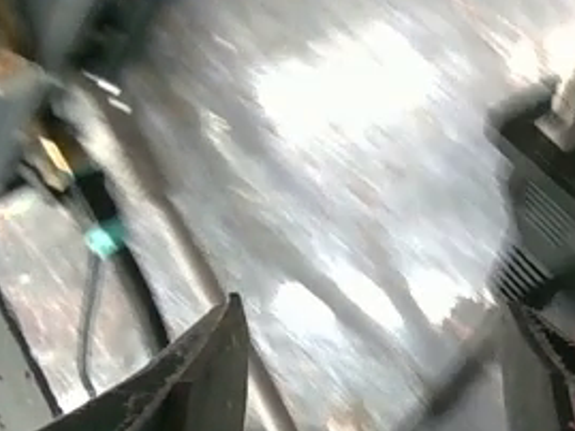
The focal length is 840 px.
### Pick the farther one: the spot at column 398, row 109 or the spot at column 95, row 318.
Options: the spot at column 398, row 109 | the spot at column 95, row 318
the spot at column 95, row 318

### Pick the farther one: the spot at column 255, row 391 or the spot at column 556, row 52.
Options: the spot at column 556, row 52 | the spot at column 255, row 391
the spot at column 255, row 391

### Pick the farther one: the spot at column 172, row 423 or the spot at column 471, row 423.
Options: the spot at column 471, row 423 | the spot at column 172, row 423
the spot at column 471, row 423

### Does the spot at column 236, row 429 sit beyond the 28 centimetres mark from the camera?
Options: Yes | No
No

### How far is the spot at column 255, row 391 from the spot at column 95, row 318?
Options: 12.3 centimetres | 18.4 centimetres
12.3 centimetres

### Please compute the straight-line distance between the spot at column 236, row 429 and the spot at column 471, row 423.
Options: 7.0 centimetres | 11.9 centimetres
7.0 centimetres

